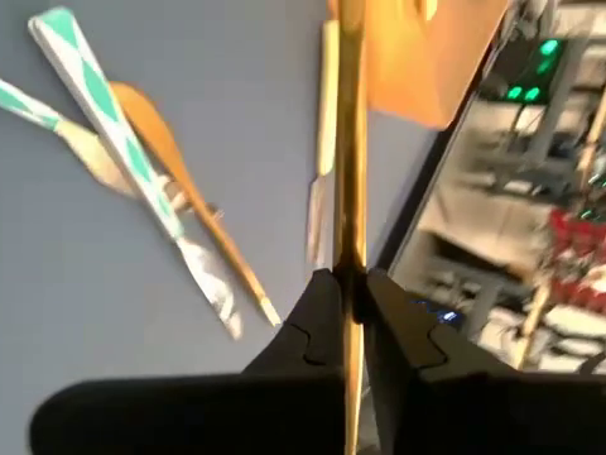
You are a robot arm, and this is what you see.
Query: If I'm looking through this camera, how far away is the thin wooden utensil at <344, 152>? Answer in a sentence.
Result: The camera depth at the thin wooden utensil at <344, 152> is 0.10 m.
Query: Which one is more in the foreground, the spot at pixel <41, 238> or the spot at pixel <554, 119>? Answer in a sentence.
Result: Of the spot at pixel <554, 119> and the spot at pixel <41, 238>, the one nearer the lens is the spot at pixel <41, 238>.
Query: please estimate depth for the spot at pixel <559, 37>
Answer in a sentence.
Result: The range from the camera to the spot at pixel <559, 37> is 3.21 m.
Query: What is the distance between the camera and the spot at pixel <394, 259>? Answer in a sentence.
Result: Relative to the camera, the spot at pixel <394, 259> sits at a depth of 0.48 m.
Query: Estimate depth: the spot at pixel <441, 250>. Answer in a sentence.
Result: In this image, the depth of the spot at pixel <441, 250> is roughly 3.24 m.
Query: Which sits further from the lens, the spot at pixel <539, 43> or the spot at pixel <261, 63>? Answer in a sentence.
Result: For the spot at pixel <261, 63> versus the spot at pixel <539, 43>, the deeper object is the spot at pixel <539, 43>.
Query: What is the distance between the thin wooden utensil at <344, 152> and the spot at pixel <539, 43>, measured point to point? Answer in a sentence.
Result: The thin wooden utensil at <344, 152> and the spot at pixel <539, 43> sit about 3.94 m from each other.
